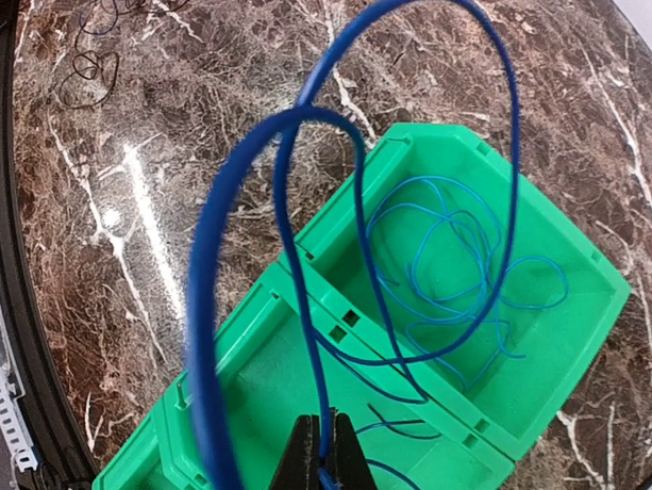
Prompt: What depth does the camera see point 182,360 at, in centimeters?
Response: About 24.9 centimeters

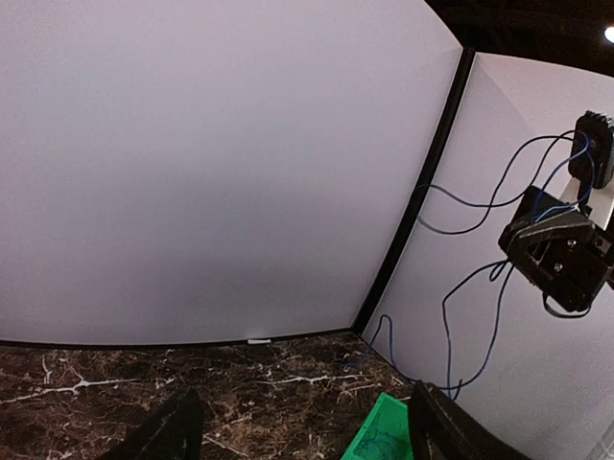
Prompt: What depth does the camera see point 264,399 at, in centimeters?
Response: About 58.4 centimeters

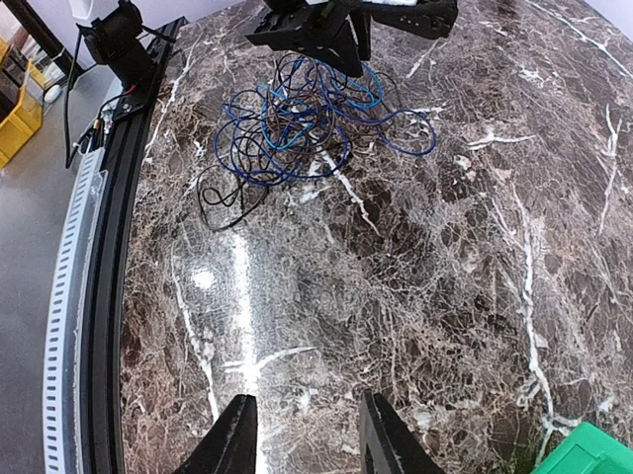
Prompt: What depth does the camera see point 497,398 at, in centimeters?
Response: About 18.0 centimeters

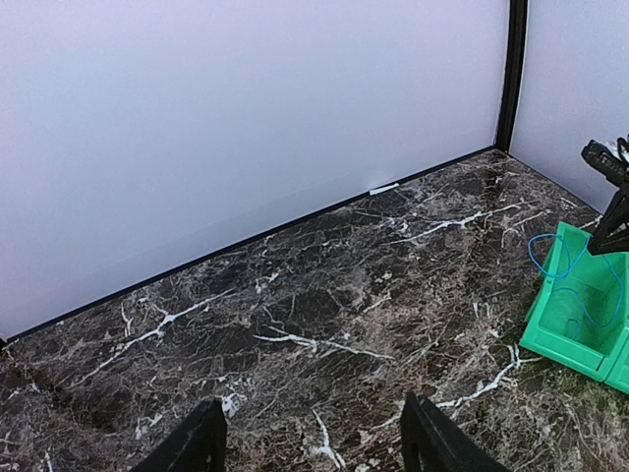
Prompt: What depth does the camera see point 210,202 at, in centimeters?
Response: About 50.2 centimeters

